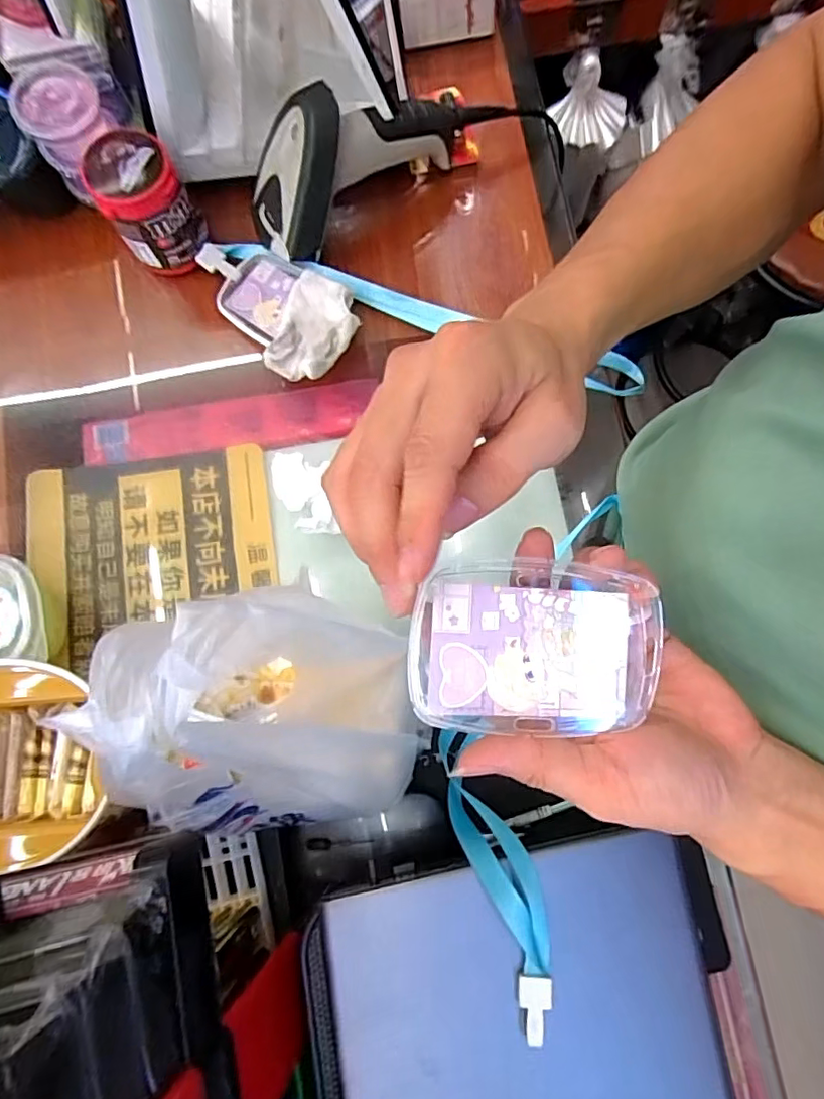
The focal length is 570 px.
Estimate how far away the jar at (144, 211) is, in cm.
45.6
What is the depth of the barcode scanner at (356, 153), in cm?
46.1
